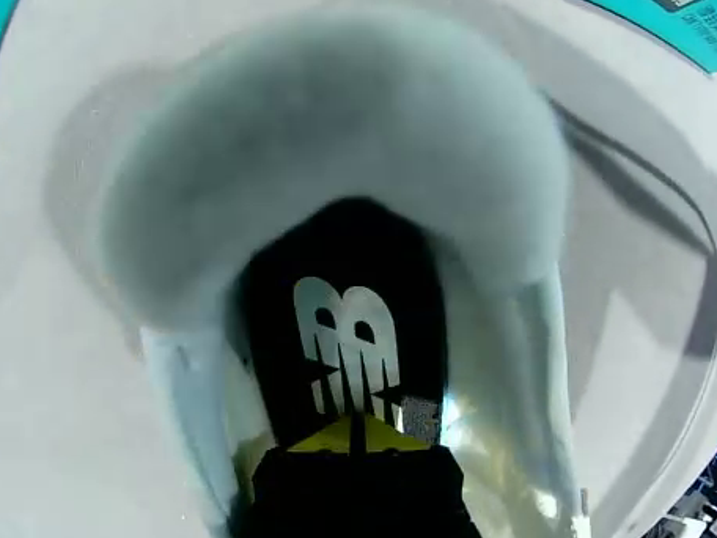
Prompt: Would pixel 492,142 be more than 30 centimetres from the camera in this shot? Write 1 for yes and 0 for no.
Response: 0

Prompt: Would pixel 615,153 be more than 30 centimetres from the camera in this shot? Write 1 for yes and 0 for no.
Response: 0

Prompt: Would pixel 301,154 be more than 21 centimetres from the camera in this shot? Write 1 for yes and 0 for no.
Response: 0

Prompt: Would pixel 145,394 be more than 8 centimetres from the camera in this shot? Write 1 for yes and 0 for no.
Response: 1

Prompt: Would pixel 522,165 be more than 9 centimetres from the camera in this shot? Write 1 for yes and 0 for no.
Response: 1

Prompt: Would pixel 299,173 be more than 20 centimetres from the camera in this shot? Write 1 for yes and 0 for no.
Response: 0

